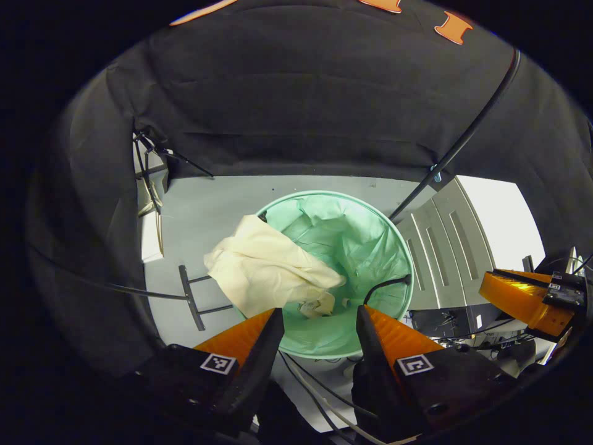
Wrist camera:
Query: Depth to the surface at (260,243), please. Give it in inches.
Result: 15.2 in.
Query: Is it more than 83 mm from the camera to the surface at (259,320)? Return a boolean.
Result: True
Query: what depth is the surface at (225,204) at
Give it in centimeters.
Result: 89.4 cm.
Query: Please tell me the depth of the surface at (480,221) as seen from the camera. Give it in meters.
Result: 0.319 m.
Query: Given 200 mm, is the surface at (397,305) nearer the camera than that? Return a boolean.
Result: False
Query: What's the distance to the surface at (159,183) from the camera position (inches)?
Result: 34.5 in.
